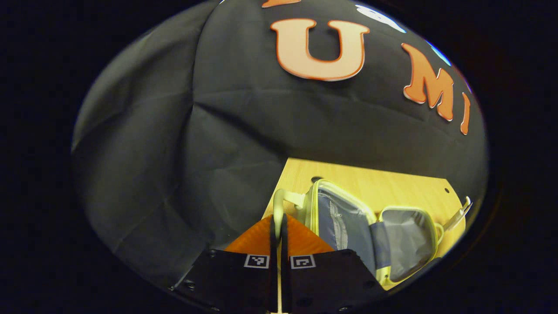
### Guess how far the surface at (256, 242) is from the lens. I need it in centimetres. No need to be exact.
8 centimetres

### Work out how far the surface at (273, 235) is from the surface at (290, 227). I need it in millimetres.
21 millimetres

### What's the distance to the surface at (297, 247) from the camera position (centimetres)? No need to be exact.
8 centimetres

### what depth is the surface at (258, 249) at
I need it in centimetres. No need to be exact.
8 centimetres

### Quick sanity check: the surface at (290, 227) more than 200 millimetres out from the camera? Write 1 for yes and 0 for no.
0

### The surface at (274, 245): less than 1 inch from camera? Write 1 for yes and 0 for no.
0

